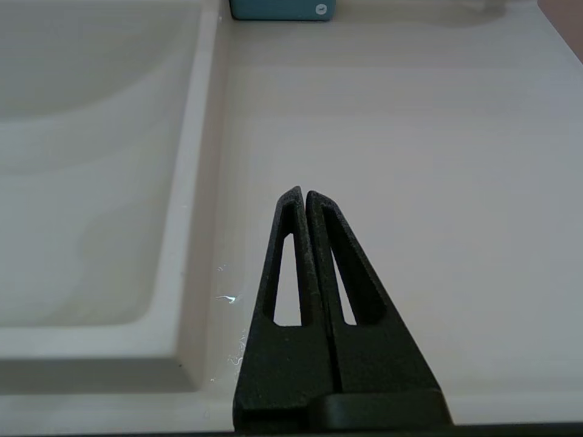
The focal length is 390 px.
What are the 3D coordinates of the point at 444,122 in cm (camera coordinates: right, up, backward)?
(14.1, 8.9, -36.6)

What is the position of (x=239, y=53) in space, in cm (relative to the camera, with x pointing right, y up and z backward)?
(-5.5, 17.5, -41.1)

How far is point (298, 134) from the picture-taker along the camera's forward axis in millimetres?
350

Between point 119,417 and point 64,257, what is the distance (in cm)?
15.4

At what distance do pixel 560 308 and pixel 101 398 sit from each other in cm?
30.2

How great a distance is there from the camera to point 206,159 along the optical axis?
0.923 ft

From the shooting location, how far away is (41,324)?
28.4cm

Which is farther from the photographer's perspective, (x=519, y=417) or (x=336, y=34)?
(x=336, y=34)

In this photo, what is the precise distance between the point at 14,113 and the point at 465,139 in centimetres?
46.0

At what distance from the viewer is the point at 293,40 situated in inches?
16.73

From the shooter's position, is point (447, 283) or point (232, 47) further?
point (232, 47)

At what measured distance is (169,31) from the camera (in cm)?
37.3

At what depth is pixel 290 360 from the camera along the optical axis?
74mm

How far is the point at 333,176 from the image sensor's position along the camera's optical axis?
1.064 ft

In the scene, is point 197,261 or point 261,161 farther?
point 261,161

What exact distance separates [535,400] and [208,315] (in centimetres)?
20.6

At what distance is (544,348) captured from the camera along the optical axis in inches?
9.94

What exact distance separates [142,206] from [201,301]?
121 mm

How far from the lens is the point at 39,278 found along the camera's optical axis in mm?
308

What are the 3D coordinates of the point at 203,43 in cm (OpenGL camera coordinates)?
(-7.5, 14.8, -32.8)

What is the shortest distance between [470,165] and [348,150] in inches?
4.12

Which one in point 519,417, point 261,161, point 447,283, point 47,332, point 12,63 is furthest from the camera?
point 12,63

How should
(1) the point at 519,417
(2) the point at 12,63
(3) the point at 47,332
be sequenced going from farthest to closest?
1. (2) the point at 12,63
2. (1) the point at 519,417
3. (3) the point at 47,332
